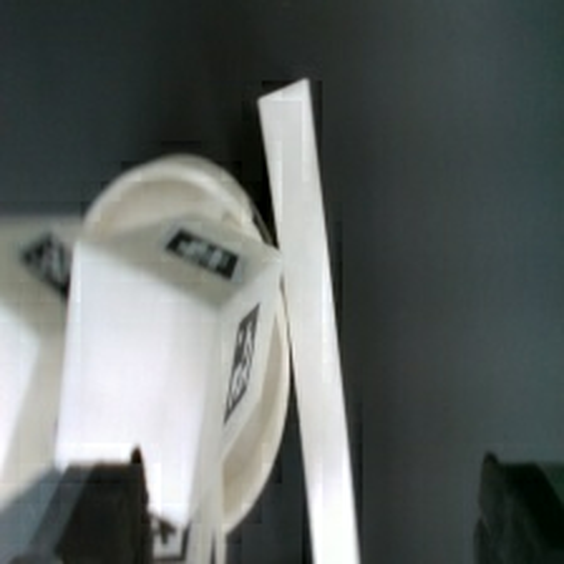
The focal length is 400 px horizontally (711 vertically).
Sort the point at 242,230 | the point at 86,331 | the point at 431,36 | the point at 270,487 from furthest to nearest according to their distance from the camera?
1. the point at 270,487
2. the point at 431,36
3. the point at 242,230
4. the point at 86,331

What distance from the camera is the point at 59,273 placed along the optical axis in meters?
0.132

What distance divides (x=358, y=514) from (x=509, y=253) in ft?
0.369

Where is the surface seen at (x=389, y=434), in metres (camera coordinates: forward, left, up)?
(0.217, -0.056, -0.048)

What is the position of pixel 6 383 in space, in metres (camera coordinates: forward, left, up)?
(0.108, 0.076, -0.016)

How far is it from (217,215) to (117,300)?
77mm

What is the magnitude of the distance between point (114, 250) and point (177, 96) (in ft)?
0.328

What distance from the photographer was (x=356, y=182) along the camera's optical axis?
19.9 centimetres

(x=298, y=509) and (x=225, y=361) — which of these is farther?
(x=298, y=509)

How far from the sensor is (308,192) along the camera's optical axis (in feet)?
0.547

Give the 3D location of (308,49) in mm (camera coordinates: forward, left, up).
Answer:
(189, -11, 61)

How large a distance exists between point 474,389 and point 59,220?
219 mm

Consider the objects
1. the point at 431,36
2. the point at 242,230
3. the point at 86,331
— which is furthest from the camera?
the point at 431,36

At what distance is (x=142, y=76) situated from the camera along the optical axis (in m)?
0.187

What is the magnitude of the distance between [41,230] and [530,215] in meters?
0.222

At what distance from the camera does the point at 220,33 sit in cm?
18.6

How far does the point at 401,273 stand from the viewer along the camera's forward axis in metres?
0.206

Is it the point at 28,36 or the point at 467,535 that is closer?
the point at 28,36

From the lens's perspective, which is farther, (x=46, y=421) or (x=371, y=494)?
(x=371, y=494)

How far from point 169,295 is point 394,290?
138mm

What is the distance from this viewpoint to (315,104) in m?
0.193

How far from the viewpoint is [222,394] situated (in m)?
0.115

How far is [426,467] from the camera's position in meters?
0.221
